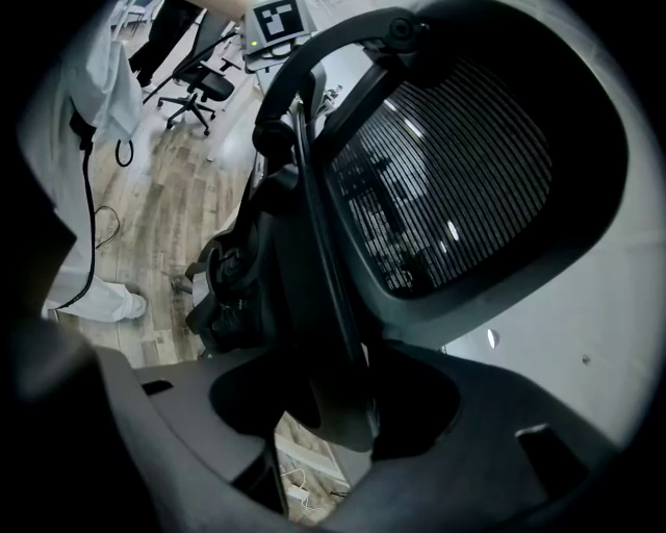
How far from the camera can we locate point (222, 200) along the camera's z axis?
1041 mm

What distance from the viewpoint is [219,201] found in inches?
39.94

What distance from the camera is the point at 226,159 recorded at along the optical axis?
1.151 meters

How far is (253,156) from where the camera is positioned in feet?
4.746

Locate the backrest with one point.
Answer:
(446,176)

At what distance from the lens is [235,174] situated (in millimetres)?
1210

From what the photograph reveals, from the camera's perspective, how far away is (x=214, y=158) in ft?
3.431

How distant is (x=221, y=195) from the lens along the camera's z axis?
104.2 cm

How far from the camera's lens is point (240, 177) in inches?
49.44
